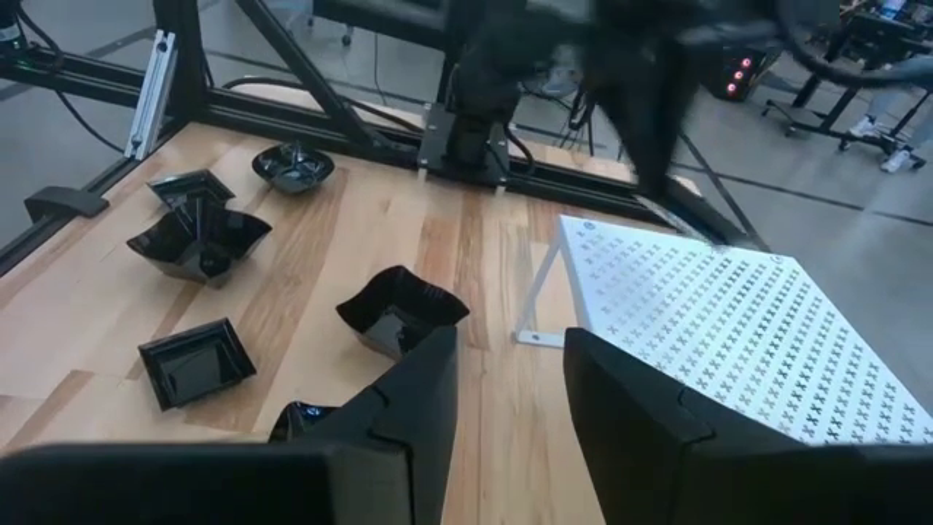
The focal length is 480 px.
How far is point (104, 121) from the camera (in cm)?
58.2
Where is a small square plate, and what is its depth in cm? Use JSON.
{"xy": [196, 184], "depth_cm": 50.1}
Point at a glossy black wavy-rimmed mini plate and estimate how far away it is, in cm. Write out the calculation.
Position in the image: (293, 166)
Endpoints: (261, 153), (323, 182)
Apparent span = sqrt((323 - 261)^2 + (182 - 153)^2) = 68 px
True span ≈ 8.0 cm
Depth = focal length * true span / apparent span = 480 * 8.0 / 68 = 56.5 cm
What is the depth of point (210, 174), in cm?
51.6
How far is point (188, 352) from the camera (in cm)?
35.8
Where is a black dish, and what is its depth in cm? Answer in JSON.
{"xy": [196, 362], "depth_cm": 35.3}
